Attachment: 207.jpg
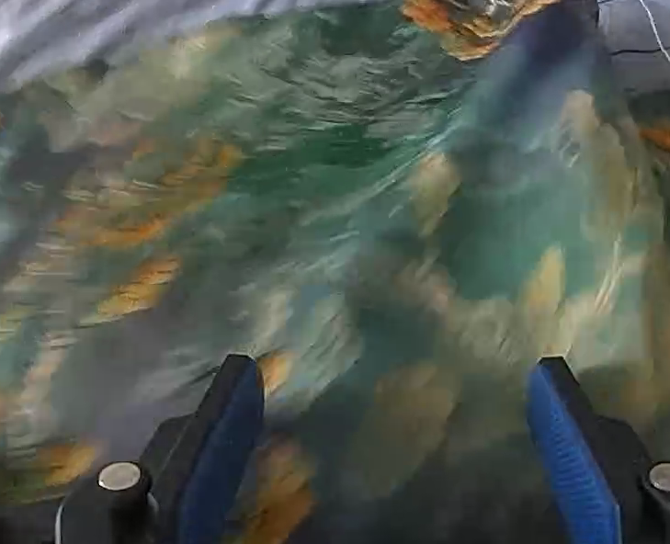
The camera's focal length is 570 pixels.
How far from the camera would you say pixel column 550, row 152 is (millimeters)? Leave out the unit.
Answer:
148
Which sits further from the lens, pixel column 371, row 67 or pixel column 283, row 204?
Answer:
pixel column 371, row 67
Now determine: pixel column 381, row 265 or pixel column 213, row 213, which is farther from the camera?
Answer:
pixel column 213, row 213
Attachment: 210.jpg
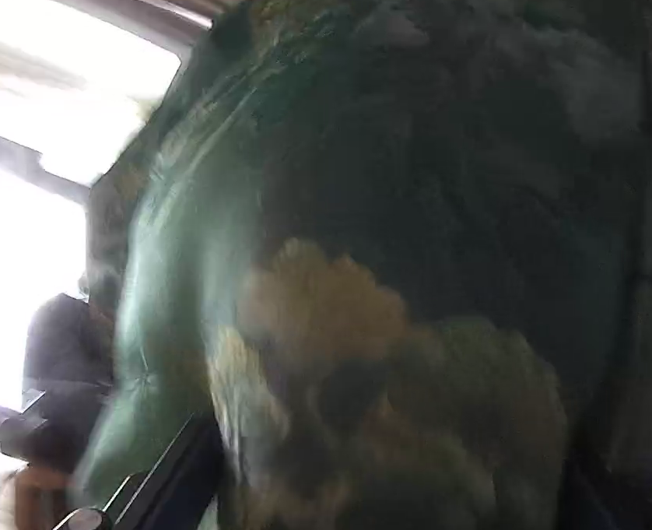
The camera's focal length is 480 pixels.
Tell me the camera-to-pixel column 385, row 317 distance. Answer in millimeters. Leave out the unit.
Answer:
82
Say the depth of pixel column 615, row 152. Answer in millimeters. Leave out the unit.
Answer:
96
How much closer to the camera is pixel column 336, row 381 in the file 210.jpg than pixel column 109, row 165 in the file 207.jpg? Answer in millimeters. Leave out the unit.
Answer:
152
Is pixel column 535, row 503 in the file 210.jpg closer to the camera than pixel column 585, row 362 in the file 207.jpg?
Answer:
yes
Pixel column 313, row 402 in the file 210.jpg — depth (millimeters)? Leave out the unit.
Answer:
81
